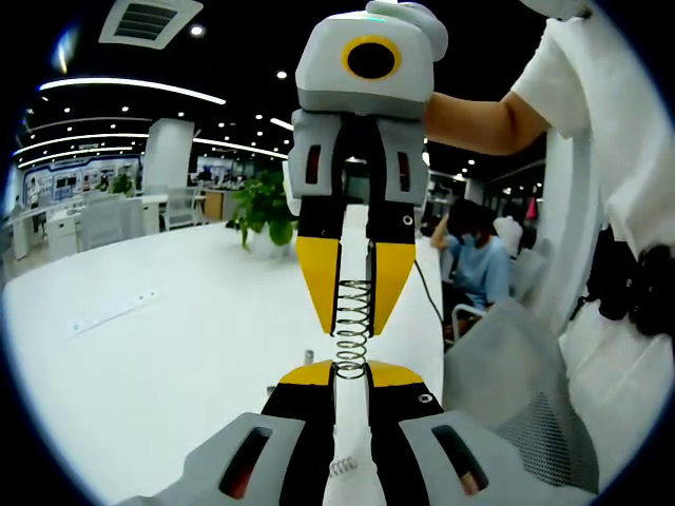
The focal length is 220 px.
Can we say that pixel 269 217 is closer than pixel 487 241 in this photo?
Yes

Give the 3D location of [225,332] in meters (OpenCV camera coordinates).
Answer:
(-0.213, 0.132, 0.336)

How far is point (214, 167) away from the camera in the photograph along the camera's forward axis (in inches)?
197.93

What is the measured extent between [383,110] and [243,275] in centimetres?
56.3

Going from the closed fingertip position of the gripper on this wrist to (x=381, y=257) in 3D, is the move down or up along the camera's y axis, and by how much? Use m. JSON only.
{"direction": "up", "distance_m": 0.058}

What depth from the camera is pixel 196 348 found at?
278 mm

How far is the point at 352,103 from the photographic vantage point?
110mm

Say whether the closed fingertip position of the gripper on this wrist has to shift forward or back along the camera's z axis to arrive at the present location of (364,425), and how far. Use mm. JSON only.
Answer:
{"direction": "forward", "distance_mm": 102}

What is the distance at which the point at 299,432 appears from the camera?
49 mm

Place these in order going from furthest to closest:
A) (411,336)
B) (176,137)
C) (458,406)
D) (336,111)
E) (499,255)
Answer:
(176,137)
(499,255)
(411,336)
(458,406)
(336,111)

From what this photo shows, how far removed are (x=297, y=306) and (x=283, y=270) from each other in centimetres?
20.4

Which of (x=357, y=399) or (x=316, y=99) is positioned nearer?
(x=316, y=99)

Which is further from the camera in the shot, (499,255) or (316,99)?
(499,255)

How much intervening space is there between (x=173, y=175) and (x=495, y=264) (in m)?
5.879

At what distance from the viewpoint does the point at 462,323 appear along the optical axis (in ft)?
3.366

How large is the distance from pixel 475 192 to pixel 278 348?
6559 millimetres

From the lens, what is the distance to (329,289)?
4.07 inches

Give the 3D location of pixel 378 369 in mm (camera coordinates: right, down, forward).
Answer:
(14, 51, 91)

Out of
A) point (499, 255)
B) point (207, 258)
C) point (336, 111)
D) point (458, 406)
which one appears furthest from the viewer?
point (499, 255)

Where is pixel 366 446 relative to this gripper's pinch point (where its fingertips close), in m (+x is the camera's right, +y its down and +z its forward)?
(0.019, 0.157, 0.071)

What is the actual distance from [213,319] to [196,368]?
13.1cm

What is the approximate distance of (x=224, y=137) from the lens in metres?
4.880

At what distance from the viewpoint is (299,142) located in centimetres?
11.5

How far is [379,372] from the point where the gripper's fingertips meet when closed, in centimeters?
3.0

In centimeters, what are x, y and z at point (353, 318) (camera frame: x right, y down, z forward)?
(0.4, 3.0, 10.6)

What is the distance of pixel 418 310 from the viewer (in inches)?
20.93

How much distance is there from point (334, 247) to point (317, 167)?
0.150 ft
